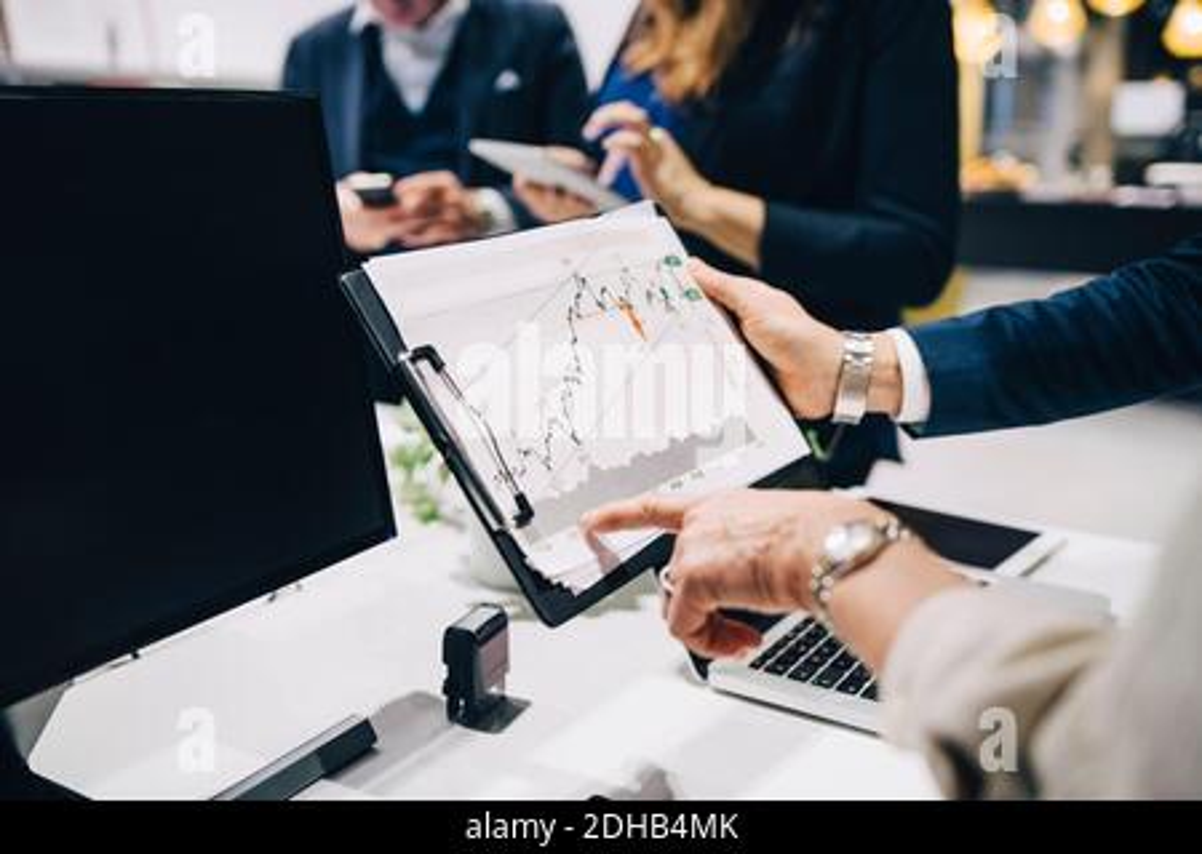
**Question:** I'm about to grab the chart printout located at (591,374). How wide is it? (in cm) Format: JSON
**Answer:** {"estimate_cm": 19}

**Question:** How far away from the viewer does the chart printout located at (591,374) sit? (in cm) Format: JSON
**Answer:** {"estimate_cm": 108}

**Question:** What's your best estimate of how long the clipboard metal clip located at (484,433) is? (in cm) Format: JSON
**Answer:** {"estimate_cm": 12}

